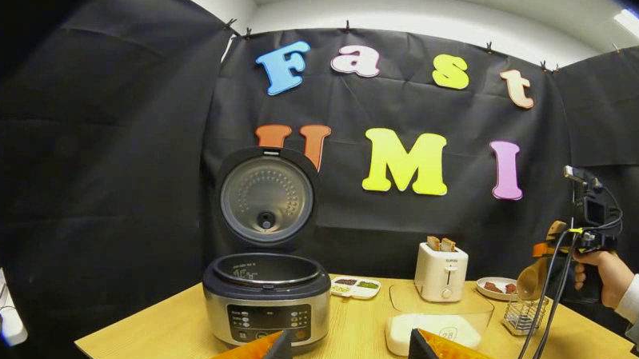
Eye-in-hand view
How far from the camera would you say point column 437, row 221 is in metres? 0.913 m
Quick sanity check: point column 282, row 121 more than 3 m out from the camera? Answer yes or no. no
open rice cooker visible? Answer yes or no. yes
